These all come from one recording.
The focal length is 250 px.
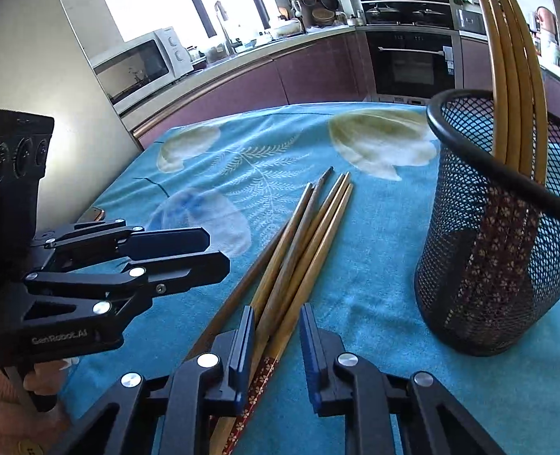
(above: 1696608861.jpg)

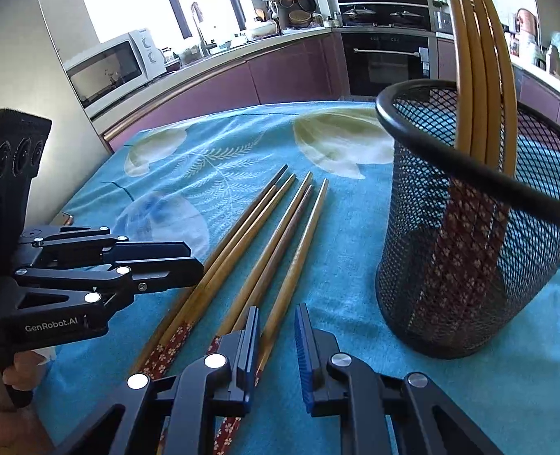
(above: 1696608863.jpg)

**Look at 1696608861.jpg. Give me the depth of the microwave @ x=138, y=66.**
~64.7 cm

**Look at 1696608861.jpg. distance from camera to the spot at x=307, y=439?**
~8.3 cm

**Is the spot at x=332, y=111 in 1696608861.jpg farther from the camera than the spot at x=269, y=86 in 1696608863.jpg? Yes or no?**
no

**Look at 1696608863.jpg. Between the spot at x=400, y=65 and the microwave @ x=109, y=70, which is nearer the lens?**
the microwave @ x=109, y=70

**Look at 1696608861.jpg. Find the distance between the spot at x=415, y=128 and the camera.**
~21.9 cm

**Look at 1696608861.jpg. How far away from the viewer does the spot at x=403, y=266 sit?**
~13.3 cm

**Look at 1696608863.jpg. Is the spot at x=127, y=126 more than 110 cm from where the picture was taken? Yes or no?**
no

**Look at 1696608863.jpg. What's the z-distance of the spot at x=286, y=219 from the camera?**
~17.0 cm

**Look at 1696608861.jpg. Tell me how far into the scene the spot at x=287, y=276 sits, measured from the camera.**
~14.5 cm

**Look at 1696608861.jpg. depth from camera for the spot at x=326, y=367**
~7.2 cm

